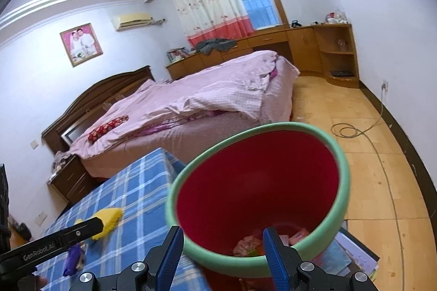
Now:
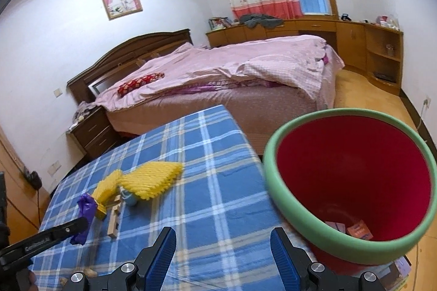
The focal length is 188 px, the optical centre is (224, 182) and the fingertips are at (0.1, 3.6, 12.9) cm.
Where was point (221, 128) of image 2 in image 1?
[154, 171]
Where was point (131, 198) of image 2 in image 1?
[89, 240]
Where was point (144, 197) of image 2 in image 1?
[97, 238]
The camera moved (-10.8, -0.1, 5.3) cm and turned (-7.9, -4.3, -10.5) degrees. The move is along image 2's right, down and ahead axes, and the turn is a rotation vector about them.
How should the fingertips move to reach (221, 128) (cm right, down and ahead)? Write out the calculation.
In image 1: (154, 171)
Lens distortion: too large to triangulate
Depth ~ 34.3 cm
Right of the camera ~ -0.6 cm
Down from the camera ~ -10.1 cm
Offset = (right, down, depth) - fingertips = (-0.6, -10.1, 34.3) - (0.1, 3.6, 12.9) = (-0.7, -13.7, 21.4) cm
Between the fingers? no
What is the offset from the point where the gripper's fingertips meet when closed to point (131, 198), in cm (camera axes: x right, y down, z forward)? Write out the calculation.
In image 1: (89, 240)
Lens distortion: too large to triangulate
Depth ~ 23.5 cm
Right of the camera ~ -12.8 cm
Down from the camera ~ 2.3 cm
Offset = (right, down, depth) - fingertips = (-12.8, 2.3, 23.5) - (0.1, 3.6, 12.9) = (-12.9, -1.3, 10.6) cm
Between the fingers? no
